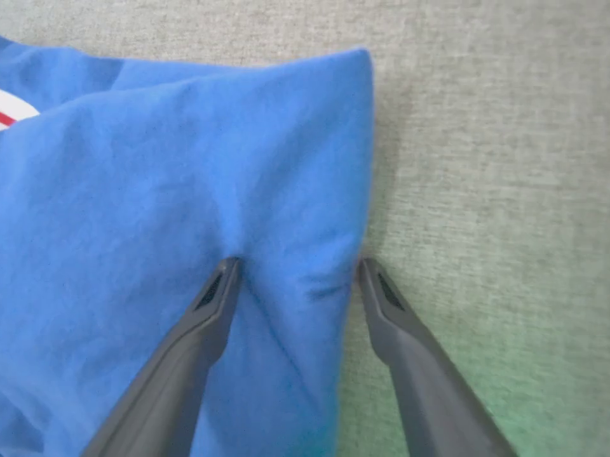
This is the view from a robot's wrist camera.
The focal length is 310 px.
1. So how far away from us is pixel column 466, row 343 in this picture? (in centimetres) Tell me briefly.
8.7cm from the camera.
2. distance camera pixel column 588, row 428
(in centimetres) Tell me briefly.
Roughly 7.8cm.
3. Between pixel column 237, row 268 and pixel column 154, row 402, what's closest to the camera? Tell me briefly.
The nearer one is pixel column 154, row 402.
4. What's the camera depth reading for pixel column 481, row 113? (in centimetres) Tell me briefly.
9.1cm.
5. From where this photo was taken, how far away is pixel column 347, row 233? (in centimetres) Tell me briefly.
Estimated at 9.2cm.
